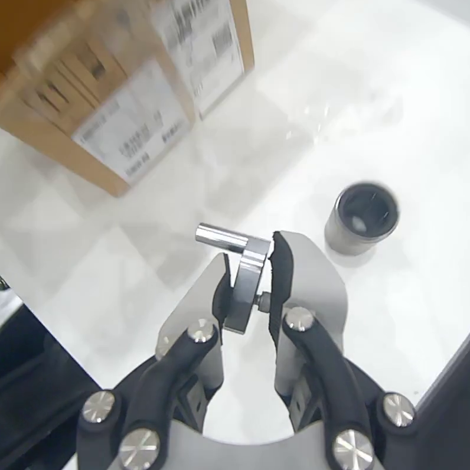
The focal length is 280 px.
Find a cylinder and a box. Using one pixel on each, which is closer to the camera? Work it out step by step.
Cylinder: at (361, 216), depth ≈ 25.5 cm
Box: at (68, 62), depth ≈ 18.5 cm
Comparison: 18.5 < 25.5
Closer: box
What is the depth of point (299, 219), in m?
0.300
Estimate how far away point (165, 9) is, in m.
0.206
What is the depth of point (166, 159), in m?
0.333
